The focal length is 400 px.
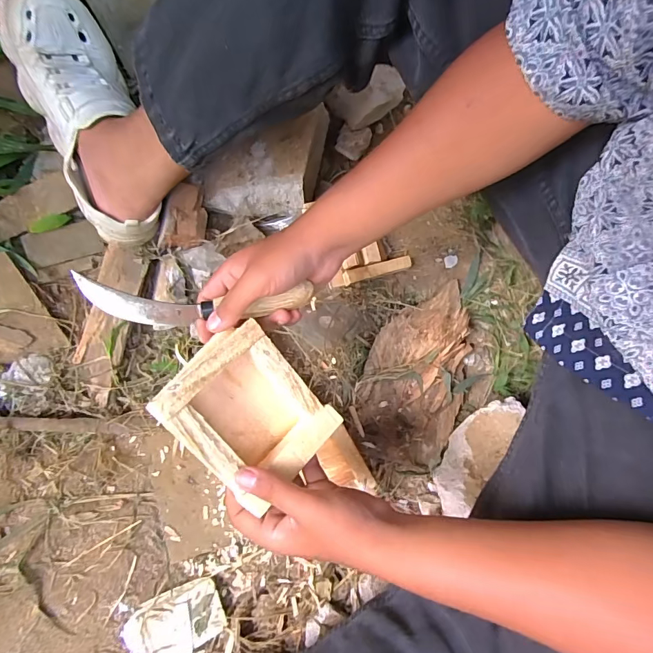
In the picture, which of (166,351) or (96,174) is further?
(166,351)

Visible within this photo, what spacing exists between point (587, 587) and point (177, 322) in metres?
0.365

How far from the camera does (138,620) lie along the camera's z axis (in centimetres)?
48.8

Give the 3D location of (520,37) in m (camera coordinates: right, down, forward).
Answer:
(0.128, -0.191, 0.266)

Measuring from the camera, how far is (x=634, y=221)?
28.3 cm

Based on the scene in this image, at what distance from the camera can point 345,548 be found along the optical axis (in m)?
0.308

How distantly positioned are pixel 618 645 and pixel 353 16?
48.1cm

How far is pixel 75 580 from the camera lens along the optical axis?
49.1 cm

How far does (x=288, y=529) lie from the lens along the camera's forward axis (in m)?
0.326

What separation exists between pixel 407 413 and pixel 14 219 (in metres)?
0.620

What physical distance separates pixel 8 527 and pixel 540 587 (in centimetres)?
58.4

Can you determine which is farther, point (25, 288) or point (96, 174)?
point (25, 288)

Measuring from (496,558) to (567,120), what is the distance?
31.2 cm

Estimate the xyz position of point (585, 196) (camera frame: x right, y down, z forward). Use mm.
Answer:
(205, -103, 319)

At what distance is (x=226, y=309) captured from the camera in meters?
0.349

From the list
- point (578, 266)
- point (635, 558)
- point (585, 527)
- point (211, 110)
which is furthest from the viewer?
point (211, 110)

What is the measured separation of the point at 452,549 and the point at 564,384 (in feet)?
0.559

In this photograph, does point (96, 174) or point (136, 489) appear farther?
point (136, 489)

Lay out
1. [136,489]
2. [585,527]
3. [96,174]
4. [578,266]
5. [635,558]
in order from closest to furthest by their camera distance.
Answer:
[635,558], [585,527], [578,266], [96,174], [136,489]

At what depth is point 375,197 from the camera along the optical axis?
33.0 centimetres

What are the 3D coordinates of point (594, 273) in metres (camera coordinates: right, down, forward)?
(0.194, -0.039, 0.291)

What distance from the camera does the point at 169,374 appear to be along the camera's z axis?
1.862 ft

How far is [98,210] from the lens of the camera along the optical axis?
476 millimetres
